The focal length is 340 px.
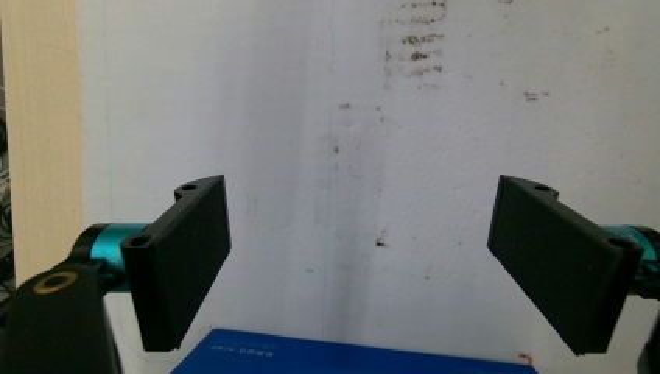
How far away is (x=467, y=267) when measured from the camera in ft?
0.784

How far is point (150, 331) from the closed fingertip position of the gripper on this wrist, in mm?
68

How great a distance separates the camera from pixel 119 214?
273 millimetres

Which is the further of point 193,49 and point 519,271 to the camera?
point 193,49

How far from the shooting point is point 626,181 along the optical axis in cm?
22.2

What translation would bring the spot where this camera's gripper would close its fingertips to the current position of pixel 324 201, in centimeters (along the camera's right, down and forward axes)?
(-1.4, 0.5, 13.6)

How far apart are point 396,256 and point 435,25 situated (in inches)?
6.41

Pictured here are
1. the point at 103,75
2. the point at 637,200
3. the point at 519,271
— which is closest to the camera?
the point at 519,271

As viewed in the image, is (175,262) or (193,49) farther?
(193,49)

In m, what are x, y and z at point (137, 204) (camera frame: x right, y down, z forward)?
(-0.153, 0.015, 0.269)

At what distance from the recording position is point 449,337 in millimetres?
245

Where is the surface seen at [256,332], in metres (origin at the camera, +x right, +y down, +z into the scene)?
(-0.057, 0.115, 0.264)

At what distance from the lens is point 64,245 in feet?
0.956

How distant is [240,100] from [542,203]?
0.216 m

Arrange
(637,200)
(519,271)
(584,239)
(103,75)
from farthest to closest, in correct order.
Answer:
(103,75), (637,200), (519,271), (584,239)

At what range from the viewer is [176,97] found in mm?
257

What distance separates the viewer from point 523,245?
9.0cm

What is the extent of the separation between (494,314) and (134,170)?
0.293 m

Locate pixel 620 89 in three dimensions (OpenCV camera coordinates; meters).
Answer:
(0.190, -0.063, 0.218)

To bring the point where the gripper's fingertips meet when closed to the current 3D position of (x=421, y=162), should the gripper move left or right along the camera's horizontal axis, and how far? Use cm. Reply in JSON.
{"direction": "right", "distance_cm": 5.4}

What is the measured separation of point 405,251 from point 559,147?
125 millimetres

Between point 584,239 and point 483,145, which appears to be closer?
point 584,239

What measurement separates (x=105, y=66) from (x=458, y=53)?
0.267 meters

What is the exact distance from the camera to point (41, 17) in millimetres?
272

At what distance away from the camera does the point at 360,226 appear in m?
0.247

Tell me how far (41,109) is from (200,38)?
15.4cm

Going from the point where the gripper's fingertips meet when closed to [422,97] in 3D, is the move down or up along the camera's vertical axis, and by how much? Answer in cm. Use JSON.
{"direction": "up", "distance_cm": 6.8}
